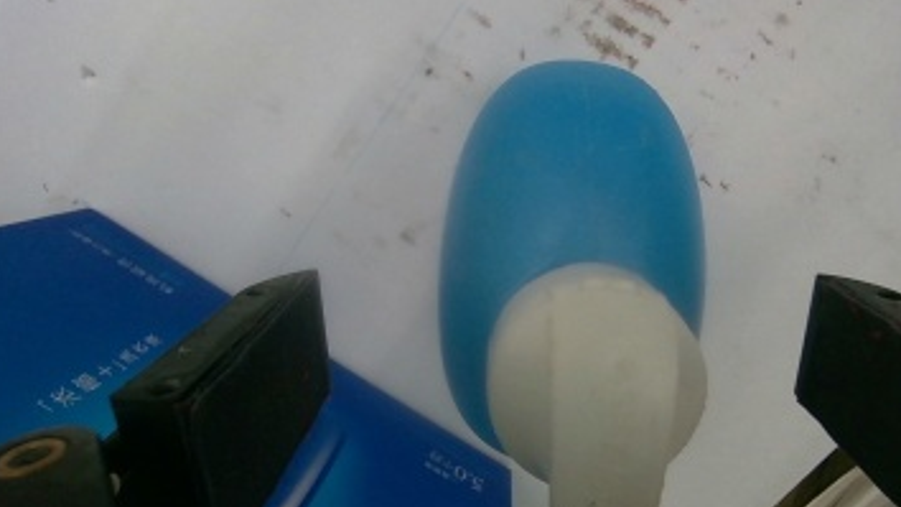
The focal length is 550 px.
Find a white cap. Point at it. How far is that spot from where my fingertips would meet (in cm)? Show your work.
Where the fingertips would meet: pixel (556, 293), depth ≈ 11.2 cm
White cap: pixel (596, 385), depth ≈ 7.5 cm
Ahead = object depth - fingertip depth = 7.5 - 11.2 = -3.7 cm
Right of the fingertips ≈ 0.2 cm
Down from the fingertips ≈ 1.0 cm
Distance = sqrt(ahead^2 + right^2 + down^2) = sqrt((-3.7)^2 + 0.2^2 + 1.0^2) = 3.8 cm
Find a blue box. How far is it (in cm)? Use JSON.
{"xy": [82, 347], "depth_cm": 19.5}
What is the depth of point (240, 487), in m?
0.072
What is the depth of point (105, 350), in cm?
20.0
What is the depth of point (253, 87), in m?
0.254
